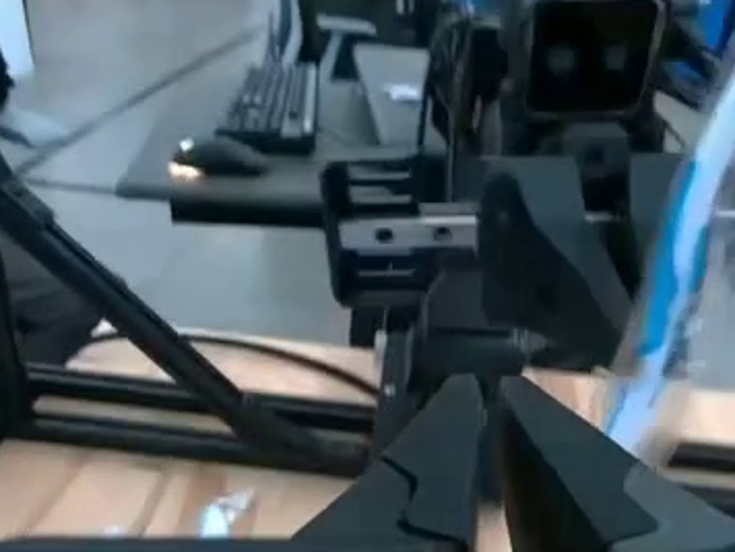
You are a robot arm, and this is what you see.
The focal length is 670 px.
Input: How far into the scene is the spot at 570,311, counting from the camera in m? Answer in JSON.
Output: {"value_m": 0.188}
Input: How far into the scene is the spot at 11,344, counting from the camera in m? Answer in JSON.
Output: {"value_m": 0.534}
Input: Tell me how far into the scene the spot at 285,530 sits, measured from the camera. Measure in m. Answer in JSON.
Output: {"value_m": 0.505}
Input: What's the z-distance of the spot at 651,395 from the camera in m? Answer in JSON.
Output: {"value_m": 0.154}
